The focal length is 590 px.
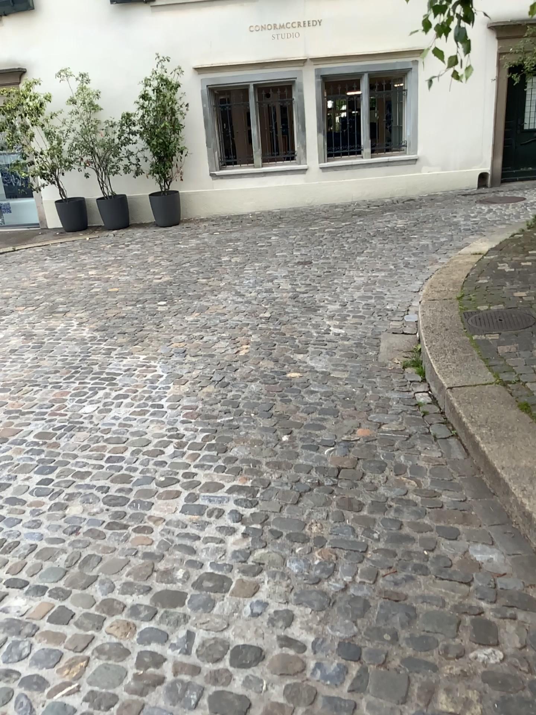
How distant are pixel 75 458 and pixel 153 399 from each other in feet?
2.35

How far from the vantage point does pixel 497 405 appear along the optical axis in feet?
9.88

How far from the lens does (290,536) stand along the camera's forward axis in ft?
7.73

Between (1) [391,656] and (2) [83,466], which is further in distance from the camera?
(2) [83,466]

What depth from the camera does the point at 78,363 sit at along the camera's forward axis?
177 inches

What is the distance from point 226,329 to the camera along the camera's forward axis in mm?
4926

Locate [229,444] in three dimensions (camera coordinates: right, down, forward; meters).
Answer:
(-0.20, 0.50, 3.12)

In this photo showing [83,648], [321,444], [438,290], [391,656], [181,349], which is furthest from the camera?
[438,290]

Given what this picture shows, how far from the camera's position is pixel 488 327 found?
4.07 meters

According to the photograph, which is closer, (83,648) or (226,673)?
(226,673)

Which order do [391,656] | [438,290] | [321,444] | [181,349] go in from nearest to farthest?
[391,656], [321,444], [181,349], [438,290]

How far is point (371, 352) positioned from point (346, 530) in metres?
2.10

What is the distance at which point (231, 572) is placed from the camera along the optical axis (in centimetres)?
219

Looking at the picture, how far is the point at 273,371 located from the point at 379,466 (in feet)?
4.50

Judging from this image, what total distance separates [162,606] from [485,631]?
1066mm

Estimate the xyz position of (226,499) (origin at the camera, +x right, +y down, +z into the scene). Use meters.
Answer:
(-0.18, 0.67, 2.63)

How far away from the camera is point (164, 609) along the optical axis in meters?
2.05

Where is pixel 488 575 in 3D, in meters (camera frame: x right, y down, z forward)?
(0.77, 0.78, 2.06)

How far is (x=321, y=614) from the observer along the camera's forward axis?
1.95 m

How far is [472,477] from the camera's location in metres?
2.64

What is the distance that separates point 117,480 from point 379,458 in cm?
128

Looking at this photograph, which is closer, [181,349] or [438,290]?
[181,349]

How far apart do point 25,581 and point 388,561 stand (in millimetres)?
1365
